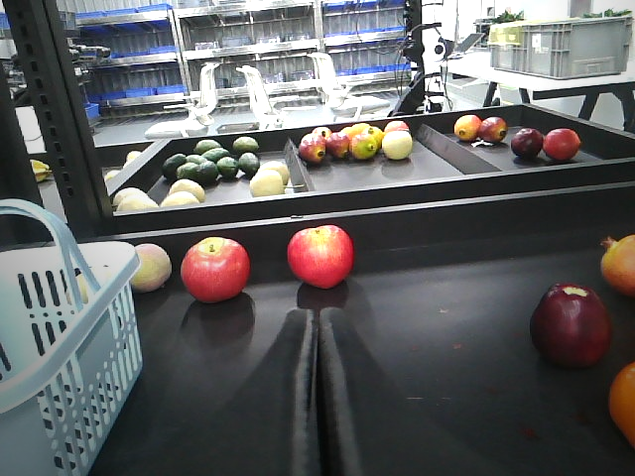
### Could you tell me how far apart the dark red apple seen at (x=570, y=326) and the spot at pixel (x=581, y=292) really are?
Around 4.2 centimeters.

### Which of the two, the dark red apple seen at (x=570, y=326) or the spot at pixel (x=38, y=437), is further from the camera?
The dark red apple seen at (x=570, y=326).

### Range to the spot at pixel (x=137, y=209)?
Around 94.2 centimeters.

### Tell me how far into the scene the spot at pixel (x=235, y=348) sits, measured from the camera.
Around 61.4 centimeters.

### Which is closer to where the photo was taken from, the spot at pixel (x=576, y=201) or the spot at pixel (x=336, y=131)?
The spot at pixel (x=576, y=201).

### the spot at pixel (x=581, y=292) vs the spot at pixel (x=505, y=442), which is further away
The spot at pixel (x=581, y=292).

